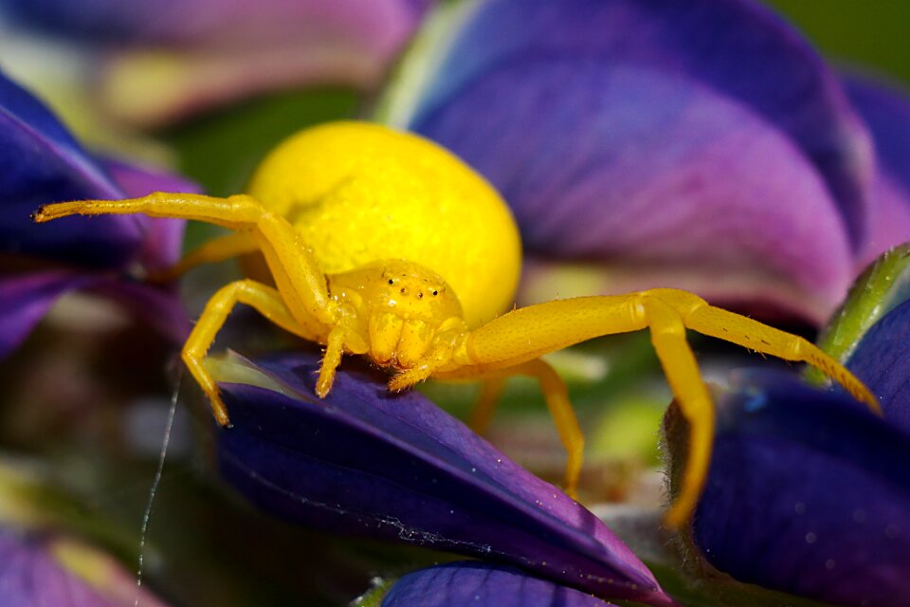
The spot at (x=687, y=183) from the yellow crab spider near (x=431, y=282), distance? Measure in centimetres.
1.2 centimeters
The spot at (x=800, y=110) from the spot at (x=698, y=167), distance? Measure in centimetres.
0.3 centimeters
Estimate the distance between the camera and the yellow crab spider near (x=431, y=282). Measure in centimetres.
4.8 centimeters
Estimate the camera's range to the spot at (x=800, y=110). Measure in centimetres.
5.7 centimeters
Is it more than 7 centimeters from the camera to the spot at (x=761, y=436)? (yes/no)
no
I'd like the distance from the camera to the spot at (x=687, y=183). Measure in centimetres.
5.7 centimeters
